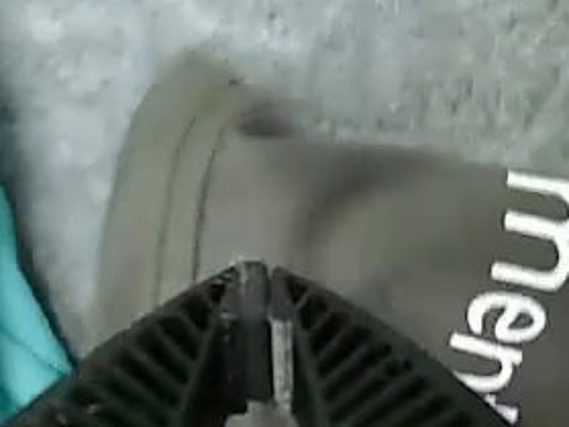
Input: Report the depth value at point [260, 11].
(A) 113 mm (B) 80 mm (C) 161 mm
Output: C
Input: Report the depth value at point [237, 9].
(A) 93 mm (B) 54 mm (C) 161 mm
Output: C
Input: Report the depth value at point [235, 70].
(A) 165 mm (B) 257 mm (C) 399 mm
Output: A
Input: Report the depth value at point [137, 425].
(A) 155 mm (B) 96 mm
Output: B
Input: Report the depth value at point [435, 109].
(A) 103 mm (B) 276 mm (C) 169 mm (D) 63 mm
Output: C
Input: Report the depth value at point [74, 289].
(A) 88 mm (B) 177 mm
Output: B
